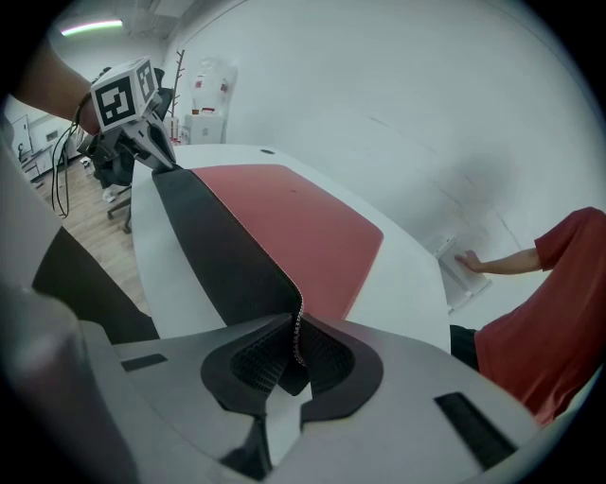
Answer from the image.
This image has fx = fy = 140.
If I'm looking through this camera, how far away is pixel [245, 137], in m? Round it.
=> roughly 0.85 m
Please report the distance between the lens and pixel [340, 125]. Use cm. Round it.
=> roughly 54 cm
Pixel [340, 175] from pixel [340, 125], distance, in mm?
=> roughly 240 mm
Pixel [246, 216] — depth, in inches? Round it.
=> roughly 8 in
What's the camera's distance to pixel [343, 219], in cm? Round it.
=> roughly 30 cm
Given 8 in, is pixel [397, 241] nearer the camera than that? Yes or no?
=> no
